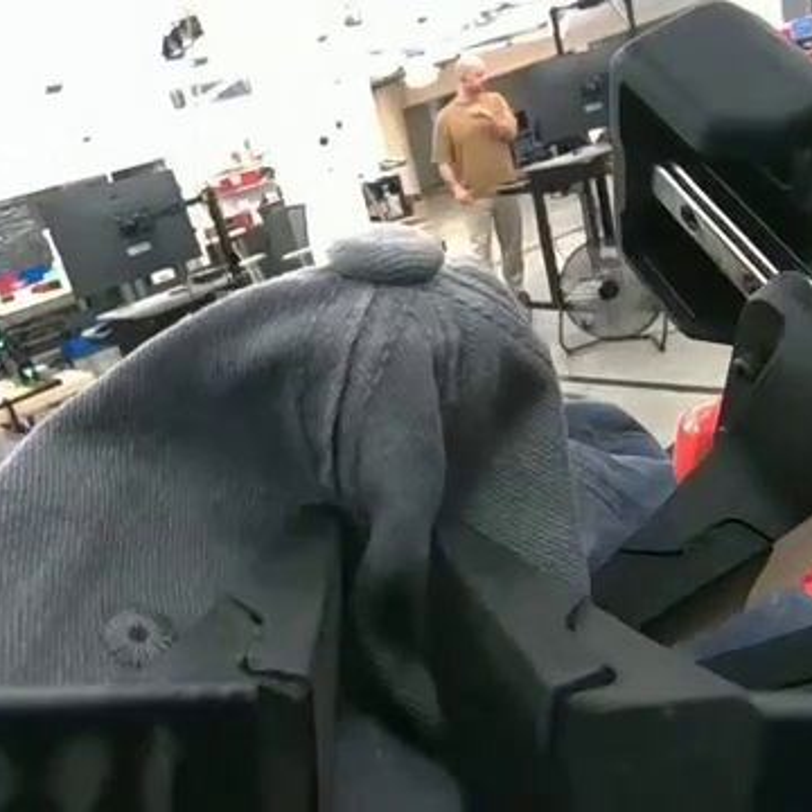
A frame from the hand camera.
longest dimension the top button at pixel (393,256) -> Approximately 1.6 cm.
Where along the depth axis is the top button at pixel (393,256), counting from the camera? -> Approximately 10.2 cm.
